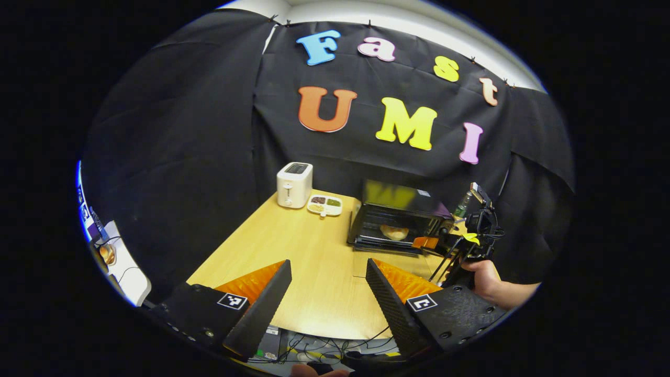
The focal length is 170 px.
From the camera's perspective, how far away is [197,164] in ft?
1.66

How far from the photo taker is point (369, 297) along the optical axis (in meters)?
0.34

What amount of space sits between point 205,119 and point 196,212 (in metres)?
0.45

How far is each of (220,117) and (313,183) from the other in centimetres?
64.0

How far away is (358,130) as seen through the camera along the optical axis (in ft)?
2.73

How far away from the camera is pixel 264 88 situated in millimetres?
671

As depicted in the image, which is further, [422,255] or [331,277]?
[422,255]

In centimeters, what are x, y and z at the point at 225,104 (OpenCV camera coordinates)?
(-47.9, -44.0, 52.6)

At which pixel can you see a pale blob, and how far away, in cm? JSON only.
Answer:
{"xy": [394, 232], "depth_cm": 51.8}

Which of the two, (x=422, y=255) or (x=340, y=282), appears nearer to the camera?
(x=340, y=282)

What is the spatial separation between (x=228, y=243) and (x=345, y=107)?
872 mm

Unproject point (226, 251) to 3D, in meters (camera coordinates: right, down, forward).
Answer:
(-0.312, 0.194, 0.382)

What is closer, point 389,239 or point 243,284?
point 243,284

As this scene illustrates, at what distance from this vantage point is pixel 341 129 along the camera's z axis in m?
0.83

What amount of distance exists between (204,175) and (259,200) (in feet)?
1.51

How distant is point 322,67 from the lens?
0.68 metres

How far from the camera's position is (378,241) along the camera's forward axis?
500 millimetres

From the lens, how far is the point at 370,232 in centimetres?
52.6
